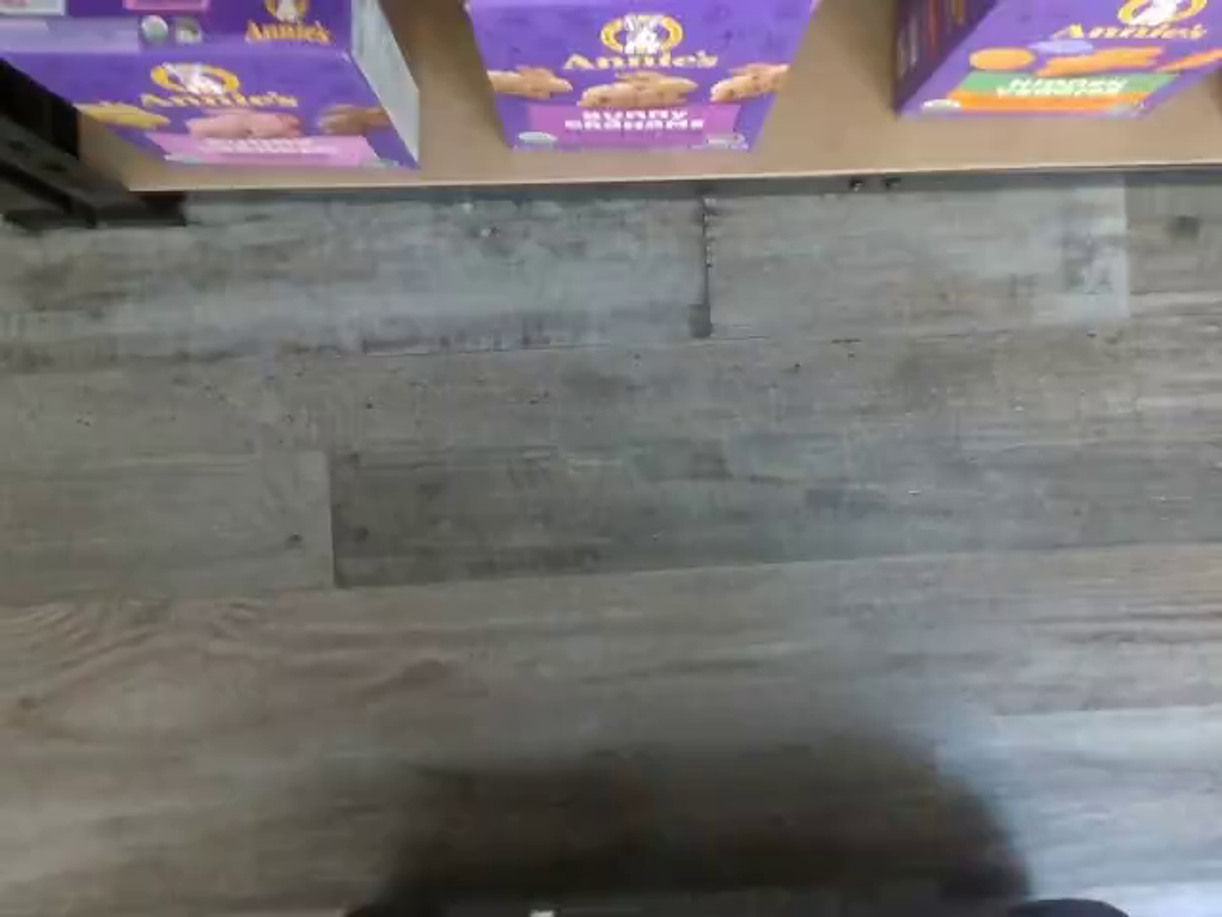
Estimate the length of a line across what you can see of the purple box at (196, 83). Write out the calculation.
Physical span: about 18.0 cm
Opposite edges: (42, 83), (413, 83)
Apparent span = 413 - 42 = 371 px
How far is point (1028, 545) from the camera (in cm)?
72.1
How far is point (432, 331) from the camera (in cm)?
71.6
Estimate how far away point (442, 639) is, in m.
0.714
